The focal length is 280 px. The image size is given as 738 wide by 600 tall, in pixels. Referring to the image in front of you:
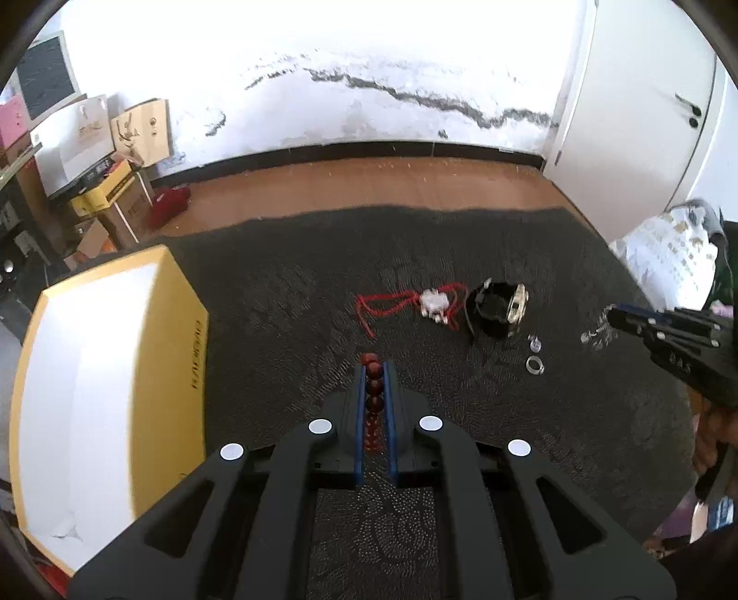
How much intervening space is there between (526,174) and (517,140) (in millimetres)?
227

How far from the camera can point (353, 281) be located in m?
0.325

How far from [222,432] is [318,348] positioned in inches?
5.01

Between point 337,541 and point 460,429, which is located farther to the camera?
point 337,541

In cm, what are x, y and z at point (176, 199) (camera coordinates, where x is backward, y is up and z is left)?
(-110.9, 49.8, 96.4)

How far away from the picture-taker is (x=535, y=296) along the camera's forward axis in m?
0.322

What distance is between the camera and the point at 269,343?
27.4 centimetres

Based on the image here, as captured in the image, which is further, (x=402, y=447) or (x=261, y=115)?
(x=261, y=115)

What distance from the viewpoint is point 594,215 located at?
117.6 centimetres

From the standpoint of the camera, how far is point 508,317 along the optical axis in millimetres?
256

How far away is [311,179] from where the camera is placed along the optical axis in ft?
4.230

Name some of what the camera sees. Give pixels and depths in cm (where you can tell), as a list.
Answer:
- dark patterned cloth [277,296]: 31.0 cm
- yellow box [185,351]: 21.6 cm
- watch [501,309]

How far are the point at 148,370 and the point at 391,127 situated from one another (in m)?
1.529

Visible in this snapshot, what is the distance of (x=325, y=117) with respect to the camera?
47.58 inches

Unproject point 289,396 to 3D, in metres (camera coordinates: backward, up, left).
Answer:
(-0.243, -0.089, 0.074)

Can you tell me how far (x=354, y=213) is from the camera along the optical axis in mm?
403

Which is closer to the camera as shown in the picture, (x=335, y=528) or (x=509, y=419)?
(x=335, y=528)

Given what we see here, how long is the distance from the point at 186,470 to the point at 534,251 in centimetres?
49.3
